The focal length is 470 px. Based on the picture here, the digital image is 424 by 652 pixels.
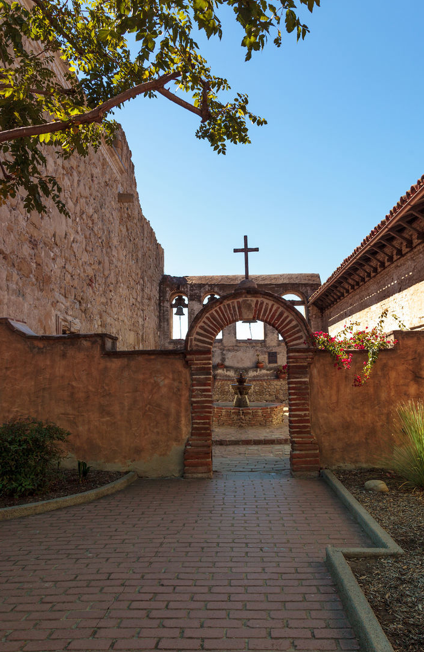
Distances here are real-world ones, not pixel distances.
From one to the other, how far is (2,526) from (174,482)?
8.73 ft

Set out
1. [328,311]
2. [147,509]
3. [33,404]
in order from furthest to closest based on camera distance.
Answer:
[328,311]
[33,404]
[147,509]

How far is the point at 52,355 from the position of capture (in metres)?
7.27

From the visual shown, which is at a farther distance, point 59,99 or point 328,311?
point 328,311

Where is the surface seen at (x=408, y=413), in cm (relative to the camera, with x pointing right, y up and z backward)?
(292, -130, -691)

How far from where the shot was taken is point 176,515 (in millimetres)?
5352

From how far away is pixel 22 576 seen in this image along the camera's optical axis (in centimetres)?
376

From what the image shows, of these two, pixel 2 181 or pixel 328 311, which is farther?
pixel 328 311

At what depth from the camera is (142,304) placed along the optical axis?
18801 mm

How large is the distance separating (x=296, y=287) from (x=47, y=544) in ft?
65.6

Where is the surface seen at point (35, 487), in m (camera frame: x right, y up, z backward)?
(-2.25, -2.07, -6.01)

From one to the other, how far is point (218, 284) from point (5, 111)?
58.9ft

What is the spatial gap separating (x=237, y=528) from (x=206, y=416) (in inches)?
101

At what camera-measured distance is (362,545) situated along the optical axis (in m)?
4.29

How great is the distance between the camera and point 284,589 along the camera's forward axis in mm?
3481

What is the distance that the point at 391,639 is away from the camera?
2.66 metres

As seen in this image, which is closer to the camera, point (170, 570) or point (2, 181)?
point (170, 570)

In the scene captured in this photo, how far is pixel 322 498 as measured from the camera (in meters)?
6.05

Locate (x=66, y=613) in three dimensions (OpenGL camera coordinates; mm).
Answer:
(-969, -1923, -3146)

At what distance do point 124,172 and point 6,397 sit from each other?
10279mm

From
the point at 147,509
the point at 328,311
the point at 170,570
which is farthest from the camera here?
the point at 328,311

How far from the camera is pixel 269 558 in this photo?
4088mm

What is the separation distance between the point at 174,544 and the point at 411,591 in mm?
2132
